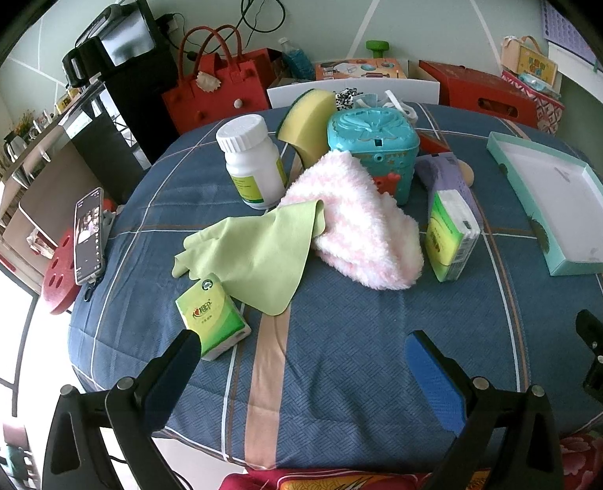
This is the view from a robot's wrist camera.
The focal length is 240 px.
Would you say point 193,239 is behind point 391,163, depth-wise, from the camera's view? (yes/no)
Yes.

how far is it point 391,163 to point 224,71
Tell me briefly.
That's roughly 20.8 inches.

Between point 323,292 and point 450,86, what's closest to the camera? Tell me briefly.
Point 323,292 is in front.

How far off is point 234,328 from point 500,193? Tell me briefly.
Estimated: 13.0 inches.

